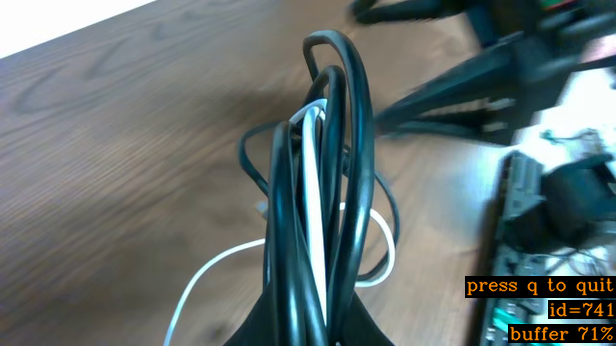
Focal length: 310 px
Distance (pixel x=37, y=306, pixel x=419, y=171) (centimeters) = 50
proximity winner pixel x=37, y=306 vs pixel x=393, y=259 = pixel x=37, y=306
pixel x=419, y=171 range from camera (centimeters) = 51
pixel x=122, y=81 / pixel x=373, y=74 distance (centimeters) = 45
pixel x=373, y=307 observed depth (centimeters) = 36
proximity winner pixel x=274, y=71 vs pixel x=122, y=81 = pixel x=122, y=81
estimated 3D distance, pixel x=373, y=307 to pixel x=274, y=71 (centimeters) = 42
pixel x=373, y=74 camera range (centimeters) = 64
